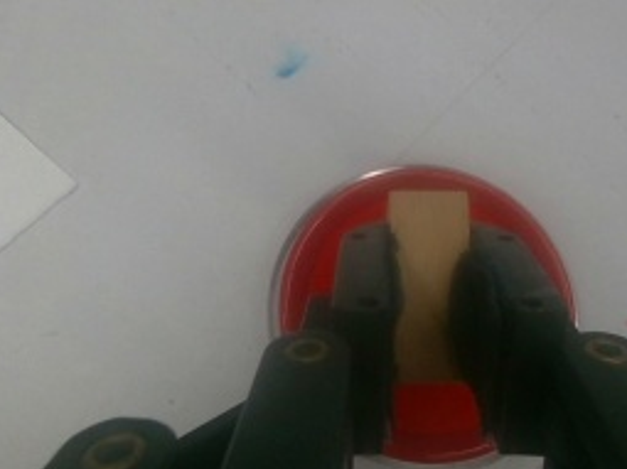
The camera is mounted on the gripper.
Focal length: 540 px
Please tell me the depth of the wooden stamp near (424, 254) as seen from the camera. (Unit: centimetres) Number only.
9.5

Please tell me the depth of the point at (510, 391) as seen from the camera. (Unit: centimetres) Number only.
7.4

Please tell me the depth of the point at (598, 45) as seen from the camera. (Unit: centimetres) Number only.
17.7

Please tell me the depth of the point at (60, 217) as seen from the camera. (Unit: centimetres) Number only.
15.6

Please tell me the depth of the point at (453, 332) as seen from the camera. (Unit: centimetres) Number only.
9.3

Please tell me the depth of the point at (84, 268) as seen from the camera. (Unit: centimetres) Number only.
15.1

